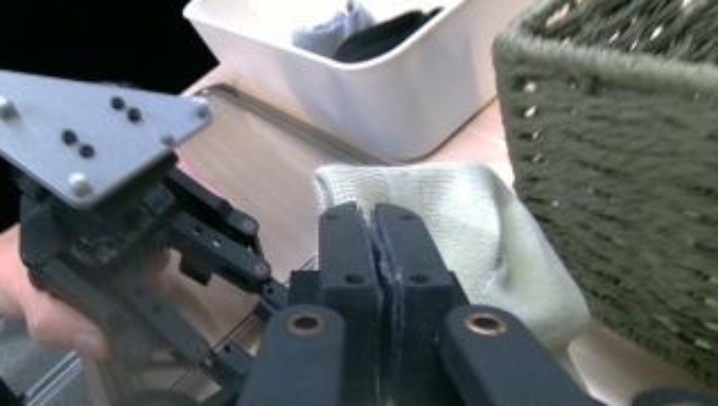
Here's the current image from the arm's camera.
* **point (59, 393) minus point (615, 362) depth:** 979 millimeters
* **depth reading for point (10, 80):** 148 millimeters
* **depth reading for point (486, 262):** 136 millimeters
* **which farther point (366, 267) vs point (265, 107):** point (265, 107)
